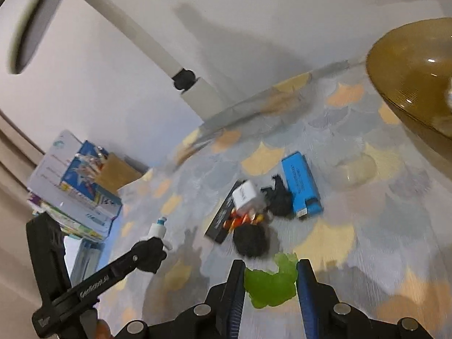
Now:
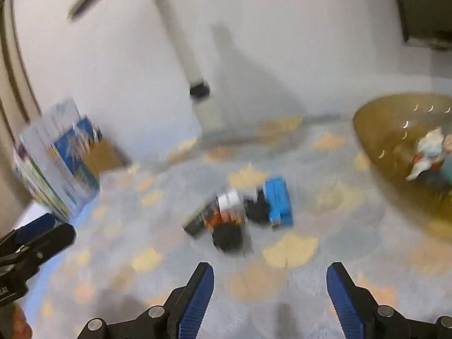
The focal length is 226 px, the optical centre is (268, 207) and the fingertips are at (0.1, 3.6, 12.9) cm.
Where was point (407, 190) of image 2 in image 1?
[449, 146]
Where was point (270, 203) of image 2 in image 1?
[292, 189]
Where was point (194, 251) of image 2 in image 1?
[221, 258]
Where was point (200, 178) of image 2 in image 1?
[213, 171]
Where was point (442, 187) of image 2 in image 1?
out of view
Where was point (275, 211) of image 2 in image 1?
[298, 198]
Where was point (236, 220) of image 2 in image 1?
[256, 218]
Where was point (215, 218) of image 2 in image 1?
[233, 218]
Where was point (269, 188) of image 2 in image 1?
[288, 169]
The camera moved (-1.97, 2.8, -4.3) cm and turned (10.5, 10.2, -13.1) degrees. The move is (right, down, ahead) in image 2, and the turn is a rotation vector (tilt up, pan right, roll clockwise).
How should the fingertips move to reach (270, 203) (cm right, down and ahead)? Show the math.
Match in image 1: (292, 189)
Lens distortion: small
Without the rotation = (292, 189) rotated by (-10.5, -10.2, 13.1) degrees = (251, 232)
Parallax in y = 232 - 203 = 29 px
Pixels from centre = 232 - 207 = 25 px
Depth = (focal length × move down - pixels from centre × move ahead) / parallax = (226 × 2.8 - 25 × (-4.3)) / 29 = (632.8 - (-107.5)) / 29 = 740.3 / 29 = 25.5 cm
Right of the camera = (x - centre x) × depth / focal length = (270 - 268) × 25.5 / 226 = 0.2 cm
Down from the camera = (y - centre y) × depth / focal length = (203 - 207) × 25.5 / 226 = -0.5 cm
From the fingertips = (right, down, depth) - fingertips = (0.2, -0.5, 25.5) - (0.1, 3.6, 12.9) = (0.1, -4.1, 12.6) cm
Between the fingers? no
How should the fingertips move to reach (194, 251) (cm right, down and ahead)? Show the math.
Match in image 1: (221, 258)
Lens distortion: small
Without the rotation = (221, 258) rotated by (-10.5, -10.2, 13.1) degrees = (156, 290)
Parallax in y = 290 - 251 = 39 px
Pixels from centre = 290 - 207 = 83 px
Depth = (focal length × move down - pixels from centre × move ahead) / parallax = (226 × 2.8 - 83 × (-4.3)) / 39 = (632.8 - (-356.9)) / 39 = 989.7 / 39 = 25.4 cm
Right of the camera ≈ -8.8 cm
Down from the camera ≈ 5.2 cm
From the fingertips = (right, down, depth) - fingertips = (-8.8, 5.2, 25.4) - (0.1, 3.6, 12.9) = (-8.9, 1.6, 12.5) cm
Between the fingers? no
